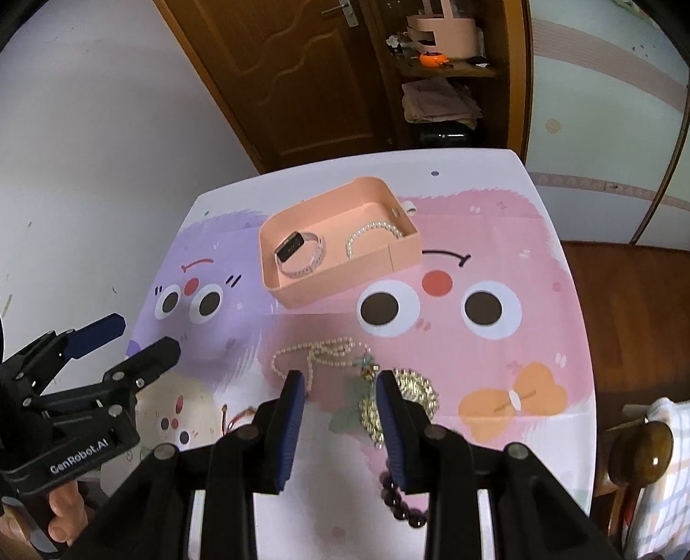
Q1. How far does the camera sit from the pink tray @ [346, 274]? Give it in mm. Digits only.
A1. 303

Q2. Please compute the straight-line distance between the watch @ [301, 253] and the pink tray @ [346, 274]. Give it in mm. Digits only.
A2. 97

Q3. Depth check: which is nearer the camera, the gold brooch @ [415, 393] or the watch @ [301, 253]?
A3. gold brooch

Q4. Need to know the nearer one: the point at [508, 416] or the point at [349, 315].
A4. point at [508, 416]

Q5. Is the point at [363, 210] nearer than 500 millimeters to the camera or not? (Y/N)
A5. Y

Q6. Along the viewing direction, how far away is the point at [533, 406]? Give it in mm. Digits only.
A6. 197

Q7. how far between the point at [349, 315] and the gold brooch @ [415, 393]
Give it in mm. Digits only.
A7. 112

